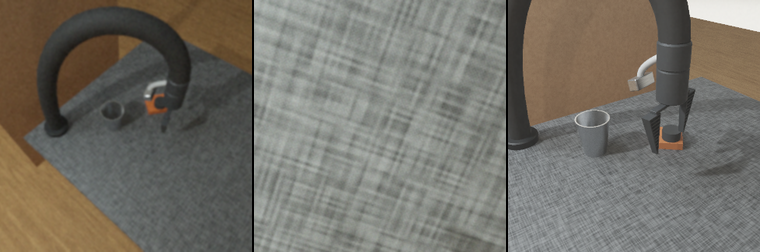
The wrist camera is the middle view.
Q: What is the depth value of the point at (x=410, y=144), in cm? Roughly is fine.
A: 21
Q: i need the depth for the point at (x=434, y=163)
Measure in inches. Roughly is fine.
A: 8
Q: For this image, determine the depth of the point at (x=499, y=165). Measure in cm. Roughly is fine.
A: 21
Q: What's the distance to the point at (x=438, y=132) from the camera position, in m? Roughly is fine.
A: 0.20
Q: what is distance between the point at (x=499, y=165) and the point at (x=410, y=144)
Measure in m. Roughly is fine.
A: 0.04
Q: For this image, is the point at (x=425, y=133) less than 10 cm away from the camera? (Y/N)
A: N
